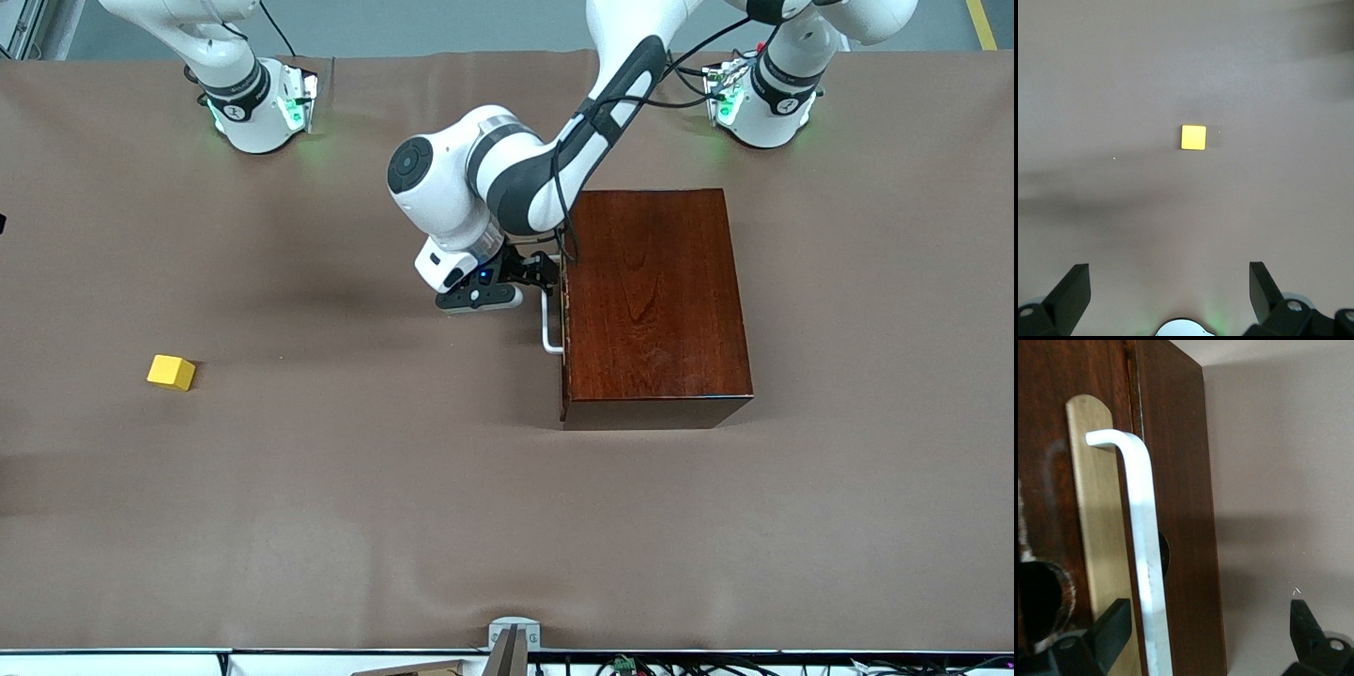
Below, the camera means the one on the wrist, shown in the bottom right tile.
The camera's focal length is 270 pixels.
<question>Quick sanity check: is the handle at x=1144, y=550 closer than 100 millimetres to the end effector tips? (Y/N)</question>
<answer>Y</answer>
